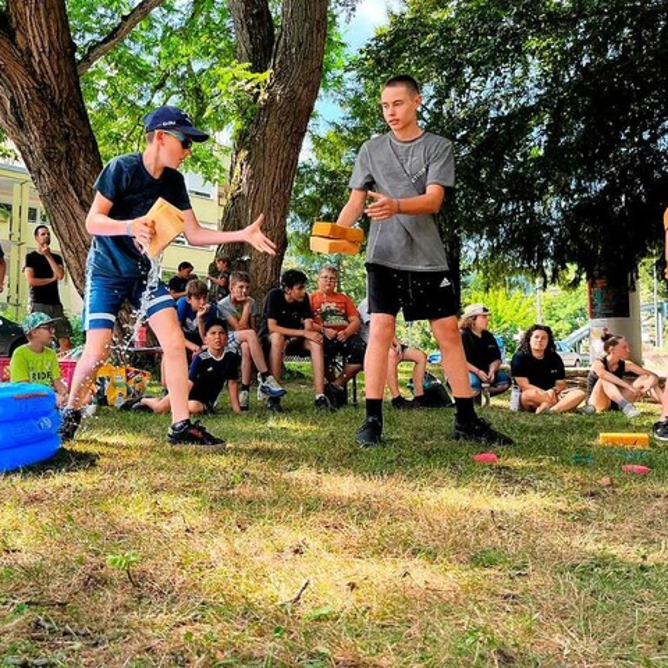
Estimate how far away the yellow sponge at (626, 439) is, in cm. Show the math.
Edge pixels: (597, 440), (650, 440)
Real size ≈ 32.7 cm
Size in pixels = 650 - 597 = 53 px
Focal length ≈ 710 px
Depth = focal length × real size / size in pixels = 710 × 32.7 / 53 = 438.1 cm
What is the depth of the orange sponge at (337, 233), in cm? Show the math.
Edge pixels: (311, 228), (363, 235)
Real size ≈ 30.5 cm
Size in pixels = √((363 - 311)² + (235 - 228)²) = 52 px
Depth = focal length × real size / size in pixels = 710 × 30.5 / 52 = 416.4 cm
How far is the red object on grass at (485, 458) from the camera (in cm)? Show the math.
Edge pixels: (472, 458), (498, 458)
Real size ≈ 13.5 cm
Size in pixels = 498 - 472 = 26 px
Depth = focal length × real size / size in pixels = 710 × 13.5 / 26 = 368.7 cm
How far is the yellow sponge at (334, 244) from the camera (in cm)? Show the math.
Edge pixels: (309, 244), (359, 250)
Real size ≈ 29.4 cm
Size in pixels = √((359 - 309)² + (250 - 244)²) = 50 px
Depth = focal length × real size / size in pixels = 710 × 29.4 / 50 = 417.5 cm
